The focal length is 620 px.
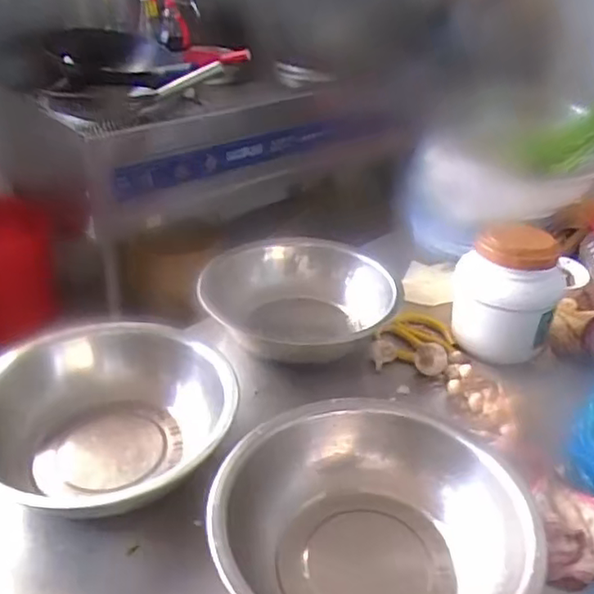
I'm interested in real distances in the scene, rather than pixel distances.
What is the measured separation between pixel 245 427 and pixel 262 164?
142.9cm

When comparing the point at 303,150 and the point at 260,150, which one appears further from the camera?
the point at 303,150

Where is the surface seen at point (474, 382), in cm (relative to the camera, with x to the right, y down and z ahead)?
(21.6, 10.4, 75.9)

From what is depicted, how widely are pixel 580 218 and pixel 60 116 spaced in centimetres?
126.5

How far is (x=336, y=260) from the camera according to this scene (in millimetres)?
964

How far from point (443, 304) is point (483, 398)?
0.235 meters

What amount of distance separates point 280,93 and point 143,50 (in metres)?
0.468

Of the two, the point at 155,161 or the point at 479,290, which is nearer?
the point at 479,290

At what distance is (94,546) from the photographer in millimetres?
592

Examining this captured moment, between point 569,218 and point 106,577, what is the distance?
945mm

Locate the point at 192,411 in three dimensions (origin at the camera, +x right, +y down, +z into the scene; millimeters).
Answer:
(-116, 127, 693)

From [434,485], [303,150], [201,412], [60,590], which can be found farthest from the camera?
[303,150]

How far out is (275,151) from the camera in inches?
81.39

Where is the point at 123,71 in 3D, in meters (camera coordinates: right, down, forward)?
(-0.490, -0.635, 1.751)

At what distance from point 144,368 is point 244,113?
139.3 centimetres

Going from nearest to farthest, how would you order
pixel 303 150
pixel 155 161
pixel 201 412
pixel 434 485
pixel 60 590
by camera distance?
pixel 60 590
pixel 434 485
pixel 201 412
pixel 155 161
pixel 303 150

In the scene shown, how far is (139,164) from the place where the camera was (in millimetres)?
1740

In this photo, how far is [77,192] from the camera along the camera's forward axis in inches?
70.41

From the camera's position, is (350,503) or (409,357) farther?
(409,357)

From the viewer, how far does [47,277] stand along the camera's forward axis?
210.4 centimetres

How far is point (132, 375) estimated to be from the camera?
74.7 centimetres

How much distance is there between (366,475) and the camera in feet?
2.114

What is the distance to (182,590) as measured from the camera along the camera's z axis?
0.563 meters
